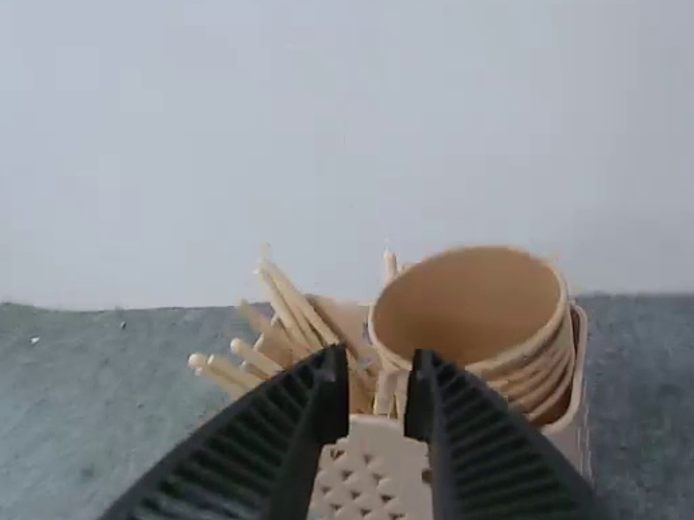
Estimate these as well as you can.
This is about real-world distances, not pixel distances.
The distance from pixel x=311, y=381 to pixel x=90, y=271 is 60.1 centimeters.
The distance from pixel x=162, y=202 to pixel x=62, y=46 is 14.9 centimeters.
The distance from pixel x=177, y=109 to pixel x=278, y=28 is 12.1 centimeters.
From where the picture was taken, pixel x=278, y=28 is about 42.7 centimeters away.
The camera sees pixel x=177, y=109 at a depth of 49.9 centimeters.
The camera sees pixel x=162, y=202 at a depth of 56.9 centimeters.
